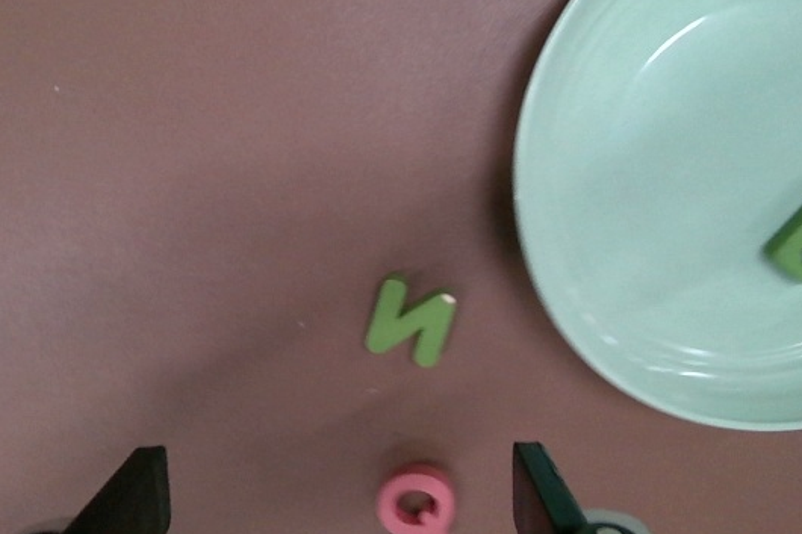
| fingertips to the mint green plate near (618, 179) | 14 centimetres. |
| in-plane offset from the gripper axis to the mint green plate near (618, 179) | Right by 10 centimetres, up by 8 centimetres. |
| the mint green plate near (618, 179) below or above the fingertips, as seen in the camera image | Above. |
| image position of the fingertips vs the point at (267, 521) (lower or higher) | Higher. |
